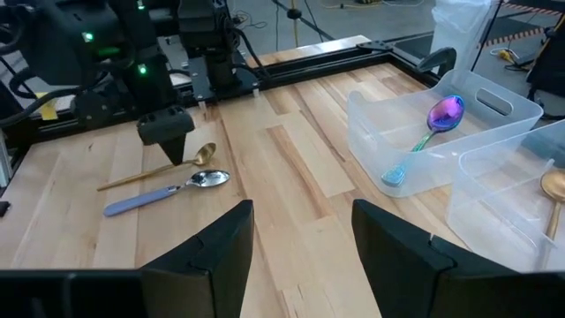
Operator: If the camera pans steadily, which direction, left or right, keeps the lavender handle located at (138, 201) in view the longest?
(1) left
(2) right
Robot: 1
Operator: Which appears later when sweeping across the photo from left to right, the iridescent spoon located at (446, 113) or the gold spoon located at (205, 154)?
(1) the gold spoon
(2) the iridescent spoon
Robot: 2
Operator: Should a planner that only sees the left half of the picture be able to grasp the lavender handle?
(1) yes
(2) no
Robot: 1
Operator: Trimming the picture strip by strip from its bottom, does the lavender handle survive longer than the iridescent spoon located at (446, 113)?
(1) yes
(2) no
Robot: 2
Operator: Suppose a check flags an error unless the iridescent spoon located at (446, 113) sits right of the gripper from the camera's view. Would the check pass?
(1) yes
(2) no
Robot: 1
